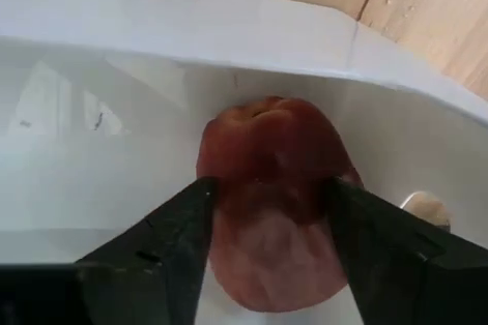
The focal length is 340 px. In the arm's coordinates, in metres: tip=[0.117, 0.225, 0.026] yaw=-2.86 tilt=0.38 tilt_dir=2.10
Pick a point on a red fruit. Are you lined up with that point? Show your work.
Red fruit: pixel (274, 201)
Where the gripper would land: (277, 195)
Error right in the picture ≈ -0.002 m
Error up in the picture ≈ 0.005 m
Picture right, in the arm's axes = (cos(yaw), sin(yaw)) = (cos(-2.86), sin(-2.86)) = (-0.961, -0.278)
Picture up, in the arm's axes = (-sin(yaw), cos(yaw)) = (0.278, -0.961)
Move = error right * picture right + error up * picture up = -0.002 * (-0.961, -0.278) + 0.005 * (0.278, -0.961) = (0.003, -0.004) m
Target = tip + move = (0.117, 0.225) + (0.003, -0.004) = (0.120, 0.221) m
Distance to move = sqrt(0.003^2 + (-0.004)^2) = 0.005 m
Lined up (within 0.02 m)? 0.005 < 0.02, so yes
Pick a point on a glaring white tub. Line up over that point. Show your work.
Glaring white tub: pixel (73, 77)
Where the gripper would land: (277, 195)
Error right in the picture ≈ -0.064 m
Error up in the picture ≈ 0.029 m
Picture right, in the arm's axes = (cos(yaw), sin(yaw)) = (cos(-2.86), sin(-2.86)) = (-0.961, -0.278)
Picture up, in the arm's axes = (-sin(yaw), cos(yaw)) = (0.278, -0.961)
Move = error right * picture right + error up * picture up = -0.064 * (-0.961, -0.278) + 0.029 * (0.278, -0.961) = (0.070, -0.010) m
Target = tip + move = (0.117, 0.225) + (0.070, -0.010) = (0.187, 0.215) m
Distance to move = sqrt(0.070^2 + (-0.010)^2) = 0.071 m
Lined up to begin with (within 0.02 m)? 0.071 >= 0.02, so no
